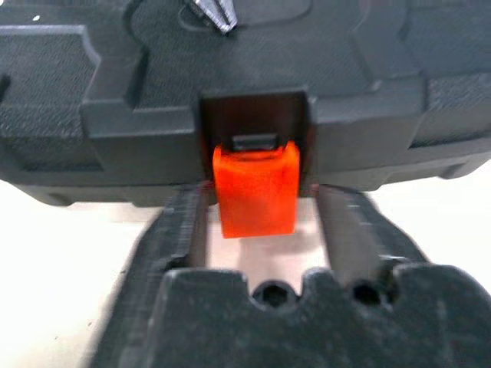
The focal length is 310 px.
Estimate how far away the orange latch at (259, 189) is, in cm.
10.5
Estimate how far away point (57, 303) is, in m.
0.121
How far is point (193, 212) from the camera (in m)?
0.076
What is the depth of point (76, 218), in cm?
14.2
